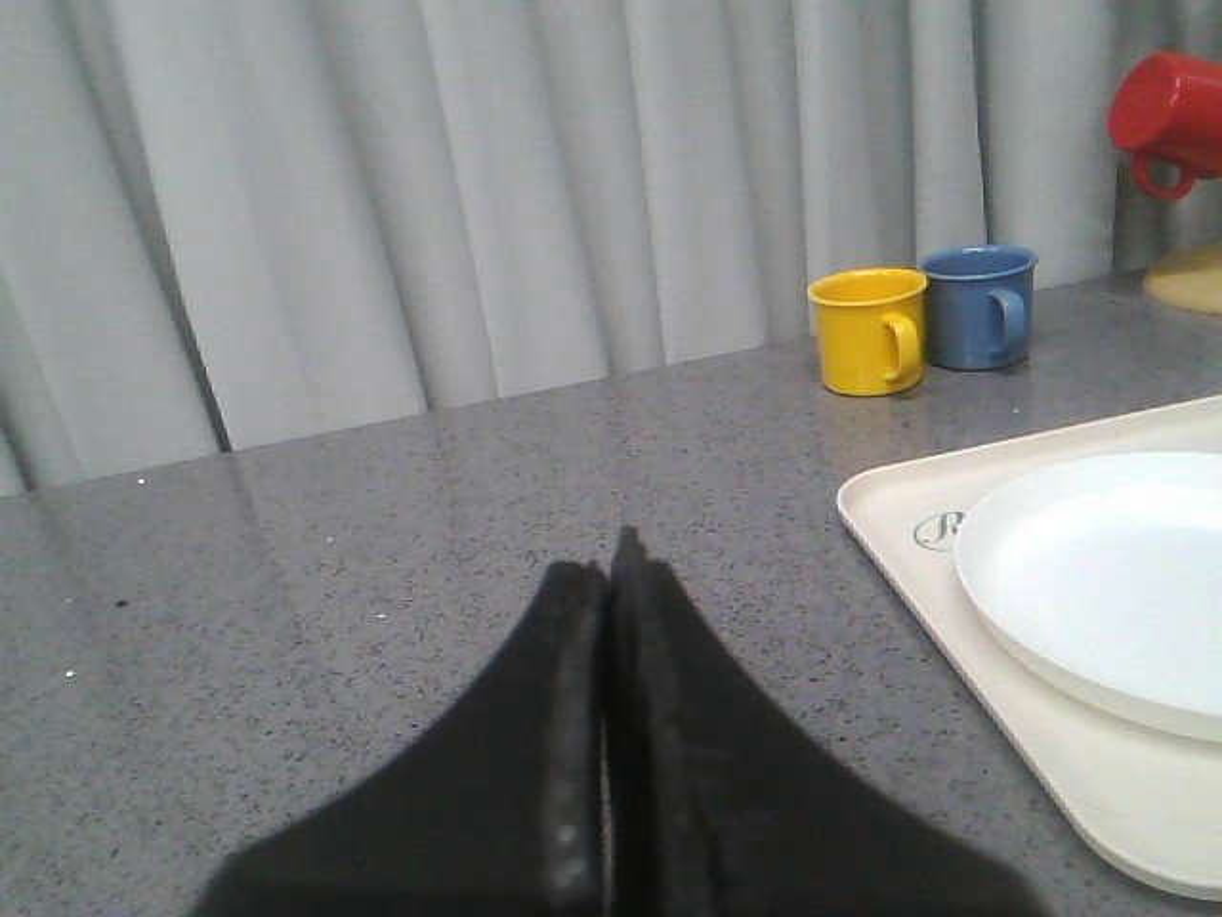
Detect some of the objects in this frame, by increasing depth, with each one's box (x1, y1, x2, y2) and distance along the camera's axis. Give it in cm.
beige tray: [838, 395, 1222, 900], 29.9 cm
white plate: [955, 453, 1222, 741], 40.6 cm
yellow mug: [808, 267, 928, 395], 60.7 cm
blue mug: [922, 245, 1037, 371], 61.7 cm
red mug: [1107, 52, 1222, 199], 62.1 cm

